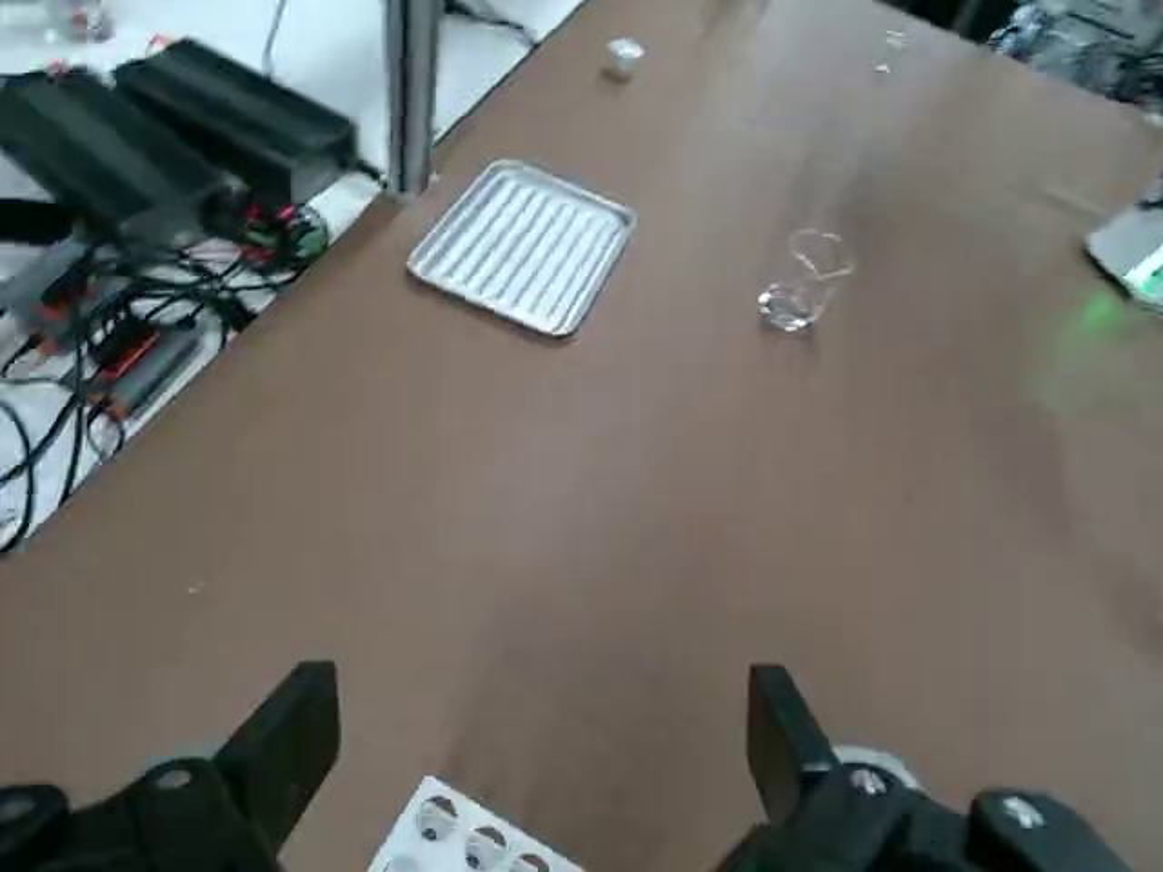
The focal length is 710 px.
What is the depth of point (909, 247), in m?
1.014
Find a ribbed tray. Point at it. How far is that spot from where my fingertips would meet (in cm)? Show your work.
Where the fingertips would meet: pixel (547, 674), depth ≈ 15.6 cm
Ribbed tray: pixel (527, 246), depth ≈ 82.8 cm
Ahead = object depth - fingertip depth = 82.8 - 15.6 = 67.2 cm
Right of the fingertips ≈ -5.8 cm
Down from the fingertips ≈ -28.5 cm
Distance = sqrt(ahead^2 + right^2 + down^2) = sqrt(67.2^2 + (-5.8)^2 + (-28.5)^2) = 73.2 cm
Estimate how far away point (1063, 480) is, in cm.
81.2
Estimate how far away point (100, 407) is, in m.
0.597
